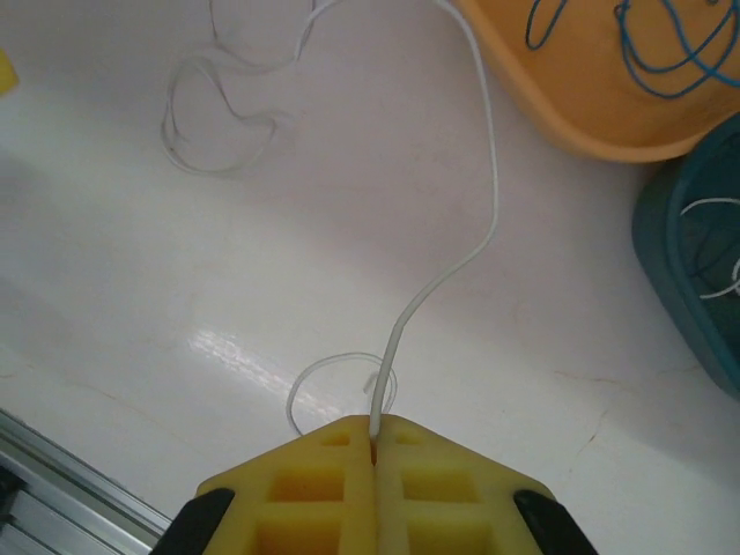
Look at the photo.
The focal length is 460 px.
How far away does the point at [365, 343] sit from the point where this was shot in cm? 27.3 centimeters
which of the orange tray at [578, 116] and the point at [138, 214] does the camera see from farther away The point at [138, 214]
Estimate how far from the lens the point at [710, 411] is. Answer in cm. 24.5 centimeters
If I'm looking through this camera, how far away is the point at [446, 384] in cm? 26.7 centimeters
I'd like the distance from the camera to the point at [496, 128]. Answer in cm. 25.0 centimeters
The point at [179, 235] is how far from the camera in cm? 28.7 centimeters
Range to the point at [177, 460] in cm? 30.1 centimeters
